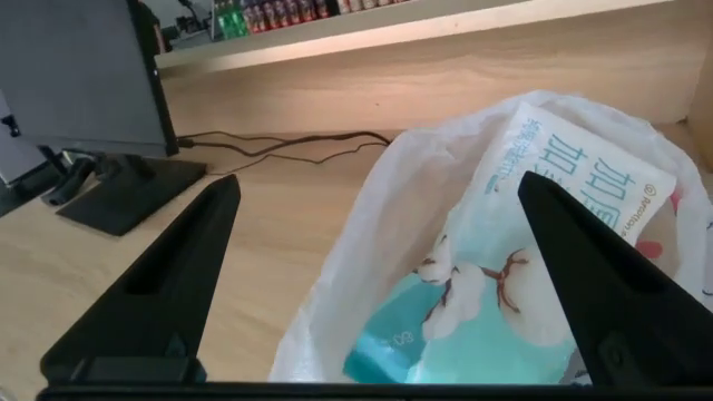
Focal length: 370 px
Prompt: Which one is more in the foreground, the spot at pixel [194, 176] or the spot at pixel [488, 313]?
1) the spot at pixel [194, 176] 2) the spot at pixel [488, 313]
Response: 2)

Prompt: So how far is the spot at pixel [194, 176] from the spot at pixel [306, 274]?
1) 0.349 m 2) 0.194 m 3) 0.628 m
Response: 1)

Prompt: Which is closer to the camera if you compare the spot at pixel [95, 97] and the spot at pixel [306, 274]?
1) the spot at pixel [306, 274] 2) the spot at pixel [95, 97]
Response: 1)

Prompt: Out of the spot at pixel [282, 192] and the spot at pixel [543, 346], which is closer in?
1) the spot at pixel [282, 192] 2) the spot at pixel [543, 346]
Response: 2)

